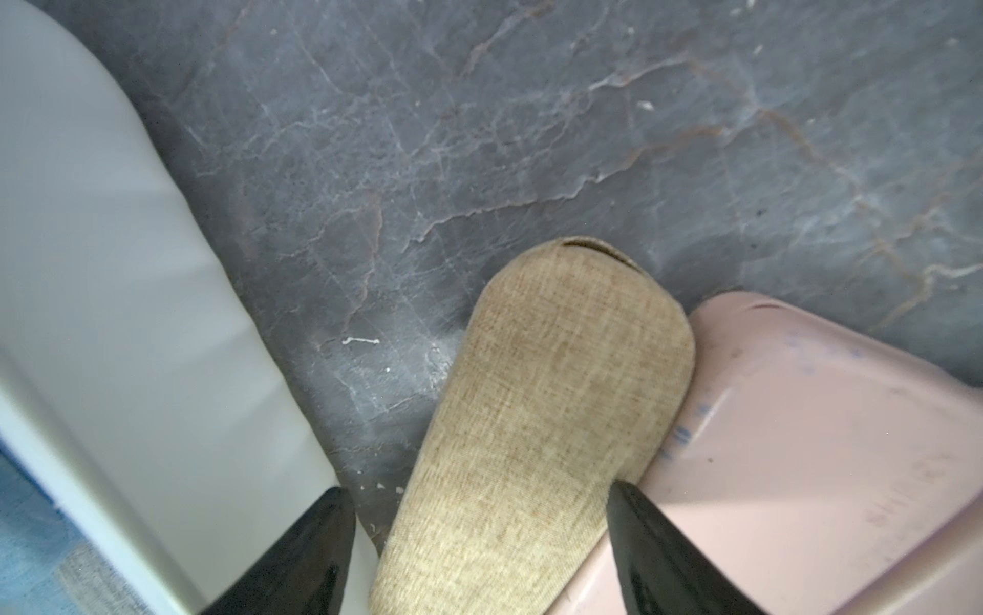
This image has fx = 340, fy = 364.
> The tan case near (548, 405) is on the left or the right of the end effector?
The tan case near (548, 405)? right.
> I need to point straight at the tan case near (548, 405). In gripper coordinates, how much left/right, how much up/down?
You'd move 1.7 centimetres to the right and 2.6 centimetres up.
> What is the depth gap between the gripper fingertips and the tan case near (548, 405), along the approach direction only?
The tan case near (548, 405): 0.7 centimetres.
